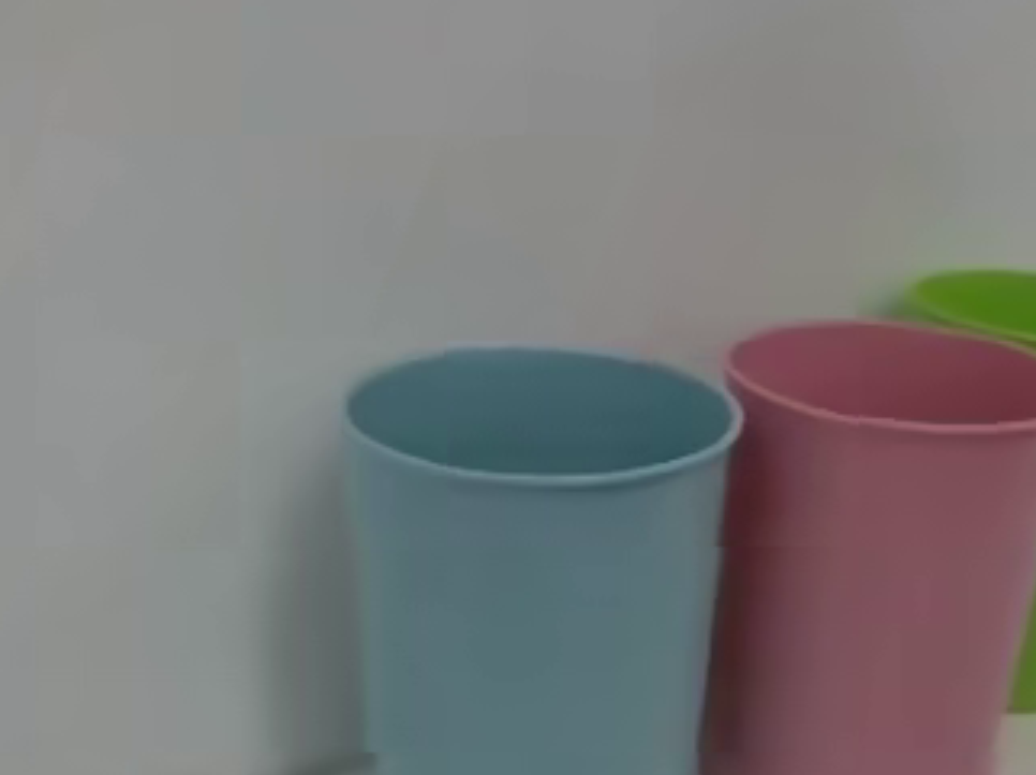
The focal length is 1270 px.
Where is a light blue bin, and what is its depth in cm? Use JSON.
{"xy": [535, 586], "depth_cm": 46.9}
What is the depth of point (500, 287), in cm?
60.6
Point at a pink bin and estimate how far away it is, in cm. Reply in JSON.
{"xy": [883, 535], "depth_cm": 53.9}
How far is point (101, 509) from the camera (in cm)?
54.1
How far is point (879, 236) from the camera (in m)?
0.724
